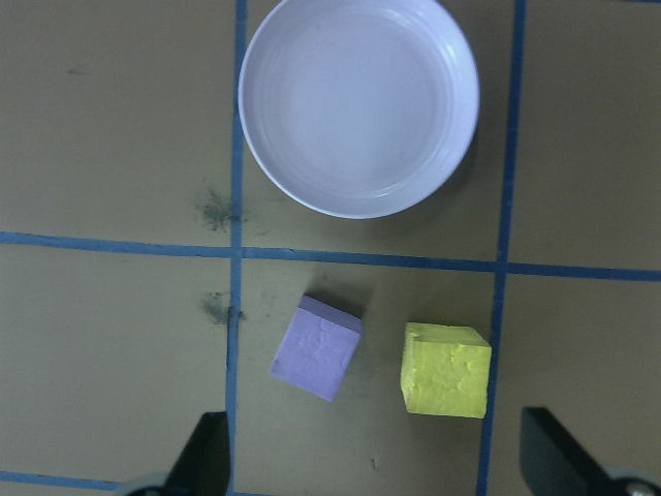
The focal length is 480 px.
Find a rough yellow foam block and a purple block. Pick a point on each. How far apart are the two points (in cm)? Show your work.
Rough yellow foam block: pixel (446, 361), depth ≈ 36.0 cm
Purple block: pixel (322, 336), depth ≈ 36.2 cm
Offset in the image plane ≈ 9.5 cm
Depth offset = 36.2 - 36.0 = 0.2 cm
Total distance = √(offset in the image plane² + depth offset²) = √(9.5² + 0.2²) = 9.5 cm
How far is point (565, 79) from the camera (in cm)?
38.5
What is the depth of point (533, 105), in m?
0.389
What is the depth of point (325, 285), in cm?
41.5
